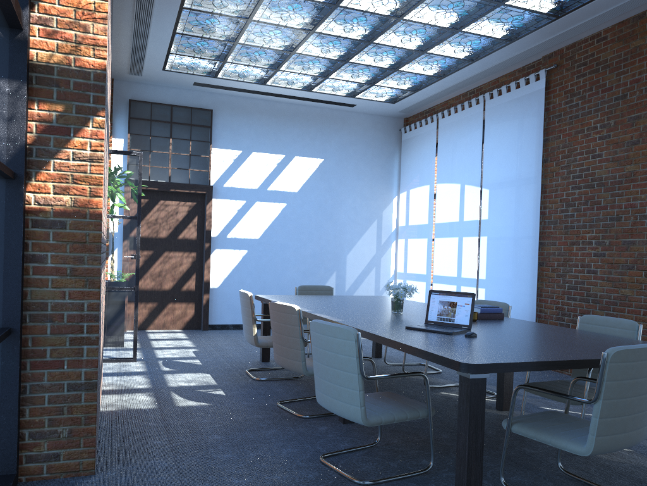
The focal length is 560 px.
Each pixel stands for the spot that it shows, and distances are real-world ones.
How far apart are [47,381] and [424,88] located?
288 inches

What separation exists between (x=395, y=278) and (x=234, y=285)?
10.2 feet

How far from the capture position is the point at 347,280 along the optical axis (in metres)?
10.4

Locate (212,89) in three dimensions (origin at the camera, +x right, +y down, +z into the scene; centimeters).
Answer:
(-183, -290, 924)

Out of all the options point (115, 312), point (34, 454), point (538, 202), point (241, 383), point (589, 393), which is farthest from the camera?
point (538, 202)

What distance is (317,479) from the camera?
10.9ft

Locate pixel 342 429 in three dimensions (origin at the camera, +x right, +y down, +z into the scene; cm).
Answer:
(14, 126, 429)

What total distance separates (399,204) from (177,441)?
301 inches

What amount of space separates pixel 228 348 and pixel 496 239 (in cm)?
405

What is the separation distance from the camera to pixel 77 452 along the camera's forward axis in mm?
3229

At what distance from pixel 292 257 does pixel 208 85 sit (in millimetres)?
3386

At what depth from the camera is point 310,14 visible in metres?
6.26

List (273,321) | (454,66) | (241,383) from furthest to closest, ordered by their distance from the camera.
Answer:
(454,66) → (241,383) → (273,321)

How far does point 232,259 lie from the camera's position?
9.63 m

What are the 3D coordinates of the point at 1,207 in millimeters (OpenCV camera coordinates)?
(-1671, -301, 2905)

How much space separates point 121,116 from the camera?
8940 millimetres

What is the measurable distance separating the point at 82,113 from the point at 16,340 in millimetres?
1310

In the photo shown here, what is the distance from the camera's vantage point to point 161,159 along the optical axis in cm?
913

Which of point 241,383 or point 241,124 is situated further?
point 241,124

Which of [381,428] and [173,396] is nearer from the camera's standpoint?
[381,428]

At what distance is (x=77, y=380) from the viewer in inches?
127

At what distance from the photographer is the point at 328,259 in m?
10.2
